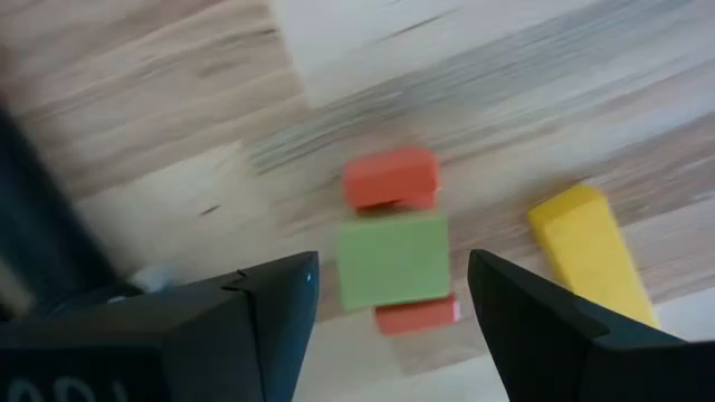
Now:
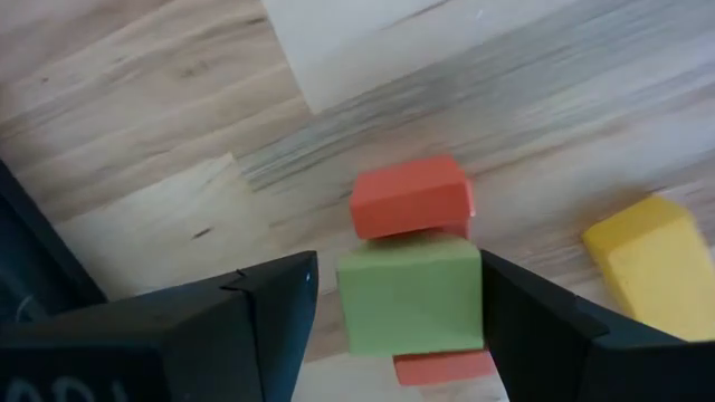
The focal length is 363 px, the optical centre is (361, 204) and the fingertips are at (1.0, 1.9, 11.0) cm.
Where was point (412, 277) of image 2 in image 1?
[394, 235]
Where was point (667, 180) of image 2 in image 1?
[590, 171]
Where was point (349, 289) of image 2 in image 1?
[343, 251]
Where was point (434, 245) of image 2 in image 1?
[410, 213]
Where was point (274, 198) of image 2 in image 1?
[275, 180]
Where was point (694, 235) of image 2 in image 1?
[610, 216]
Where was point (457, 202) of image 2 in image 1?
[427, 179]
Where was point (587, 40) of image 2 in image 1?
[529, 59]
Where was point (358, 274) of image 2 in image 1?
[350, 237]
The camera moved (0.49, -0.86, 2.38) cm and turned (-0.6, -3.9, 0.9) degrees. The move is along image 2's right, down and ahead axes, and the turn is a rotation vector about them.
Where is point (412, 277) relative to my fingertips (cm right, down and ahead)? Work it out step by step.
In image 1: (394, 235)
Lens distortion: small
With the camera's turn undone = (394, 235) rotated by (0.6, 3.9, -0.9) degrees = (420, 231)
Disparity in y = 231 - 277 = -46 px
Pixels from centre = 231 - 204 = 27 px
Depth = (focal length * move down - pixels from centre * move ahead) / disparity = (363 * (-0.86) - 27 * 2.38) / (-46) = (-312.18 - 64.26) / (-46) = -376.44 / (-46) = 8.2 cm
Right of the camera = (x - centre x) * depth / focal length = (412 - 361) * 8.2 / 363 = 1.2 cm
Down from the camera = (y - centre y) * depth / focal length = (277 - 204) * 8.2 / 363 = 1.6 cm
From the fingertips = (right, down, depth) - fingertips = (1.2, 1.6, 8.2) - (1.0, 1.9, 11.0) = (0.2, -0.3, -2.8) cm
Between the fingers? maybe
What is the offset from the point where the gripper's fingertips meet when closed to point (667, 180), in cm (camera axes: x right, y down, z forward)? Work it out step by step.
In image 1: (590, 171)
Lens distortion: small
With the camera's turn undone = (590, 171) rotated by (0.6, 3.9, -0.9) degrees = (626, 162)
Disparity in x = 626 - 667 = -41 px
Pixels from centre = 626 - 361 = 265 px
Depth = (focal length * move right - pixels from centre * move ahead) / disparity = (363 * 0.49 - 265 * 2.38) / (-41) = (177.87 - 630.7) / (-41) = -452.83 / (-41) = 11.0 cm
Right of the camera = (x - centre x) * depth / focal length = (667 - 361) * 11.0 / 363 = 9.3 cm
Down from the camera = (y - centre y) * depth / focal length = (180 - 204) * 11.0 / 363 = -0.7 cm
From the fingertips = (right, down, depth) - fingertips = (9.3, -0.7, 11.0) - (1.0, 1.9, 11.0) = (8.3, -2.6, 0.0) cm
Between the fingers? no
